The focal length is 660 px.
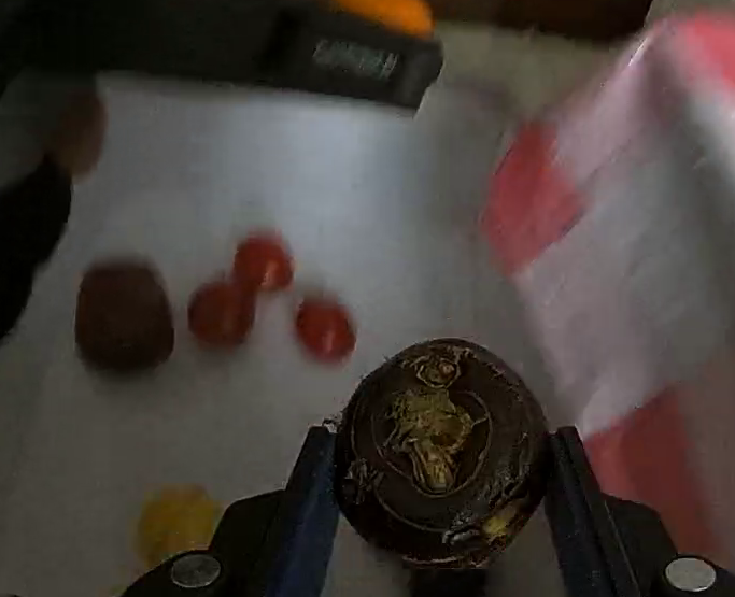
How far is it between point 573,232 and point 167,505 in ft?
0.665

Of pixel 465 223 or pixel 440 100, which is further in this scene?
pixel 465 223

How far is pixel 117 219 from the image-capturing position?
1.333ft

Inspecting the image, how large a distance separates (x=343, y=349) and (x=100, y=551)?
16.9 cm

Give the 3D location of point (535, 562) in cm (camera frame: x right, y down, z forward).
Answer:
(6.3, 10.2, 23.6)

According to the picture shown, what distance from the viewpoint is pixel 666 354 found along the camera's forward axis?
0.501ft

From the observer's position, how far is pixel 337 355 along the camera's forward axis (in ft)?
1.189

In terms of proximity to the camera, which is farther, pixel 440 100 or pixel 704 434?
pixel 440 100

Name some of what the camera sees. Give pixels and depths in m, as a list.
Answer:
- white tray [181,152]: 0.392 m

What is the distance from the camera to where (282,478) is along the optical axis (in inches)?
12.66

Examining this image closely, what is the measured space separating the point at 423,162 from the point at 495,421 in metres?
0.295

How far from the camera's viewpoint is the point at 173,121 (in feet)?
1.229

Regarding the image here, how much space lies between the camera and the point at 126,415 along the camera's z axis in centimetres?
33.2

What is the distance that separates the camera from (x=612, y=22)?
1.464 metres

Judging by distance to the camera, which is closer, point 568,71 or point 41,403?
point 41,403

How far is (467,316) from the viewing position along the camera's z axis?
15.28 inches

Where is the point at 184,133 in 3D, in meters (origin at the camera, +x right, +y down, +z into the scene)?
(-0.112, -0.098, 0.382)

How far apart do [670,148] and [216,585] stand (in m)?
0.150
